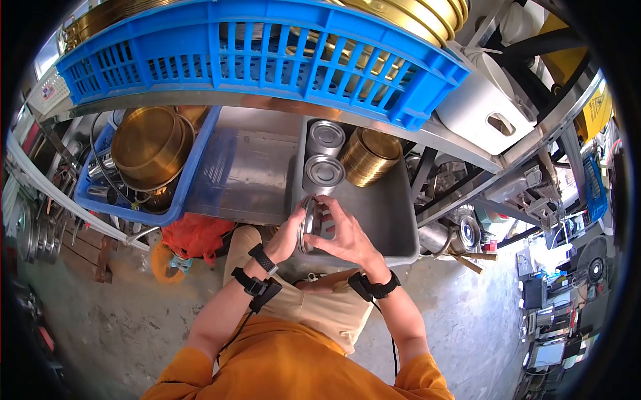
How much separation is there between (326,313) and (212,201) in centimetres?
51.8

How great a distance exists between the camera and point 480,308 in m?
1.198

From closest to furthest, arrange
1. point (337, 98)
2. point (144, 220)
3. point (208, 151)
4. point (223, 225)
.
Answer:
point (337, 98), point (144, 220), point (208, 151), point (223, 225)

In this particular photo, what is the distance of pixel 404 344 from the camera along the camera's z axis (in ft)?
1.051

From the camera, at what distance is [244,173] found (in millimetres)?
658

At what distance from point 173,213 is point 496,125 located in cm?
68.3

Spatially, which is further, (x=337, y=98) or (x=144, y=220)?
(x=144, y=220)

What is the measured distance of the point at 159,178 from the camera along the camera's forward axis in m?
0.434

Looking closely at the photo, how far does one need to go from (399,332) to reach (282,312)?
33.2 cm

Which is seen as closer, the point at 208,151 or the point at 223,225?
the point at 208,151

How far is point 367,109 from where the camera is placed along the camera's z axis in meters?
0.203

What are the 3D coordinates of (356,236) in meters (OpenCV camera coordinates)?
(0.076, 0.067, 0.366)

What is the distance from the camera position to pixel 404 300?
336mm

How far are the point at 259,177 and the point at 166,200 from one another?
12.21 inches

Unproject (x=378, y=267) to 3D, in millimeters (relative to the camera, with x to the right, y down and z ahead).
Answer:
(116, 124, 348)

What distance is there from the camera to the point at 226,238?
2.823 ft

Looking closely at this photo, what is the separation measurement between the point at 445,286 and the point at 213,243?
1.554 m

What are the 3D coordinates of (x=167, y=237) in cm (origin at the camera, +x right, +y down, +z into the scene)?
(-63.4, 16.1, 70.1)

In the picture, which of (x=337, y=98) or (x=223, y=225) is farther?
(x=223, y=225)

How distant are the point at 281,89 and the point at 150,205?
520 mm

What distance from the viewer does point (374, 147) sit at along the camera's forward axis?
0.635 metres

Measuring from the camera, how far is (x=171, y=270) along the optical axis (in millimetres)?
900

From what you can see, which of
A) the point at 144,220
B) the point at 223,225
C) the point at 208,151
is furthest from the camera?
the point at 223,225
